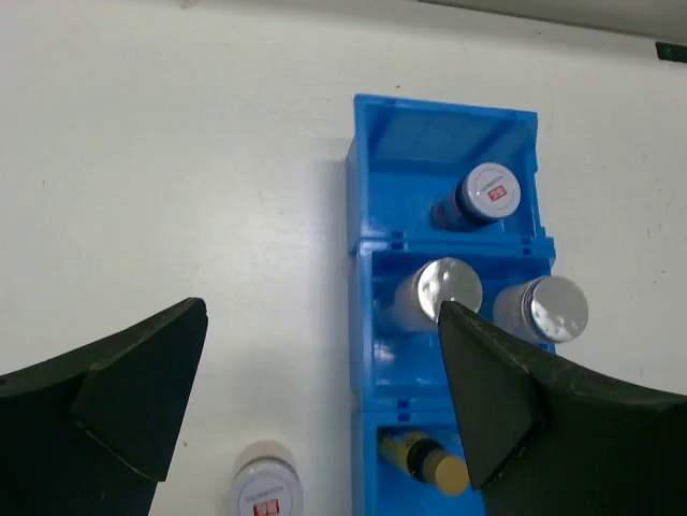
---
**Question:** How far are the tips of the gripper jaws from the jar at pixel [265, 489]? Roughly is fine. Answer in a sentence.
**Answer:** Distance from the claw tips to the jar at pixel [265, 489] is estimated at 257 millimetres.

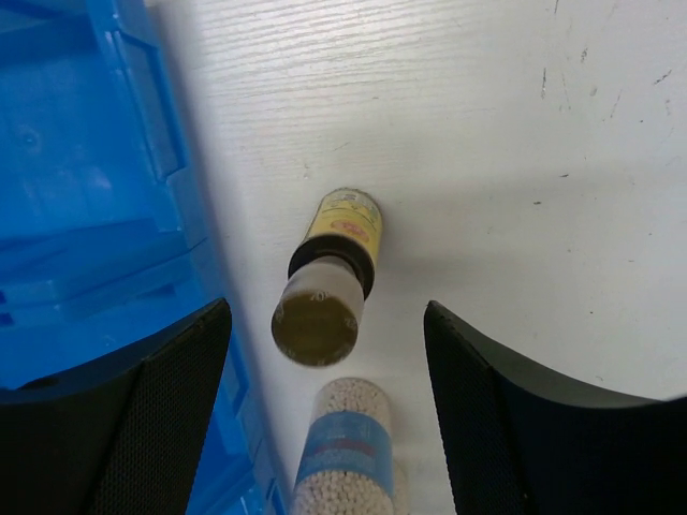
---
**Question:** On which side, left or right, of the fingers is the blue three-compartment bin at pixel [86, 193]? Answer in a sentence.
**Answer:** The side of the gripper that the blue three-compartment bin at pixel [86, 193] is on is the left.

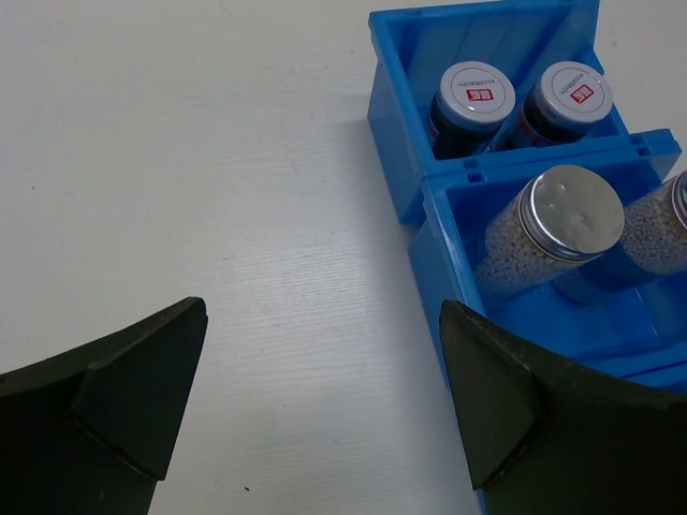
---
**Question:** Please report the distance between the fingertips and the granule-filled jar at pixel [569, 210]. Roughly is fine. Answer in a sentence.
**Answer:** Measured from the fingertips, the granule-filled jar at pixel [569, 210] is 174 millimetres away.

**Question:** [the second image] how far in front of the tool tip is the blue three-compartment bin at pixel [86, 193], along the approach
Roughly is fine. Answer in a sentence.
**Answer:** The forward offset of the blue three-compartment bin at pixel [86, 193] from the gripper's fingertips along the gripper's axis is 131 millimetres.

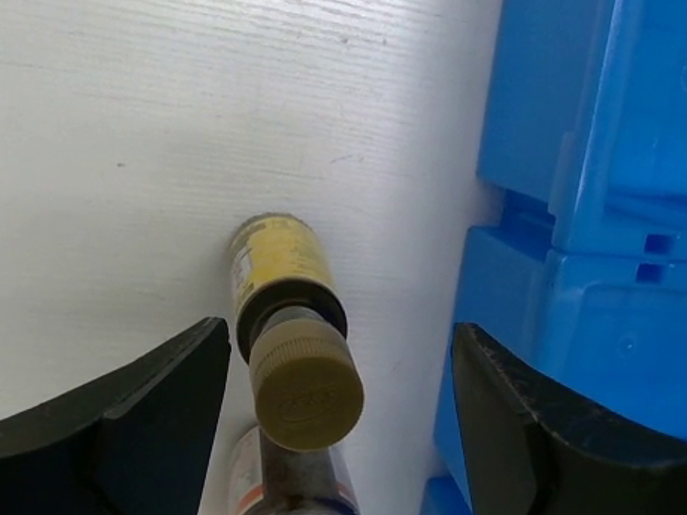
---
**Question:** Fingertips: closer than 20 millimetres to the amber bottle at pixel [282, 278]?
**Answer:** No.

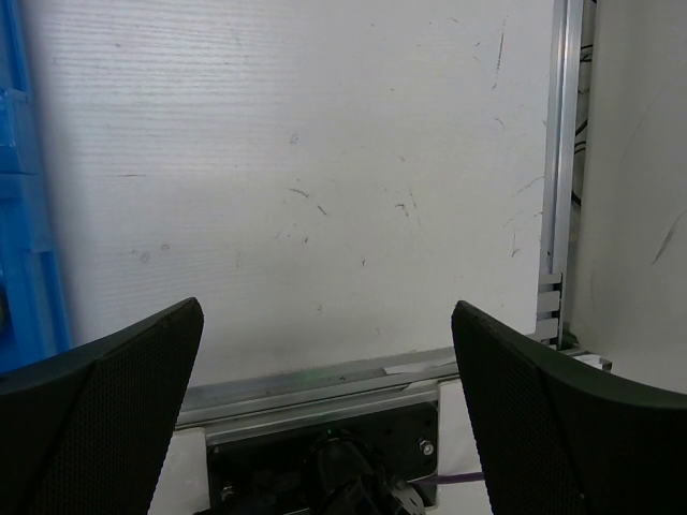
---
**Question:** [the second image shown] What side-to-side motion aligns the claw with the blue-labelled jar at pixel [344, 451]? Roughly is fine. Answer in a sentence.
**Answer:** The left/right displacement of the blue-labelled jar at pixel [344, 451] relative to the tool tip is 7 millimetres right.

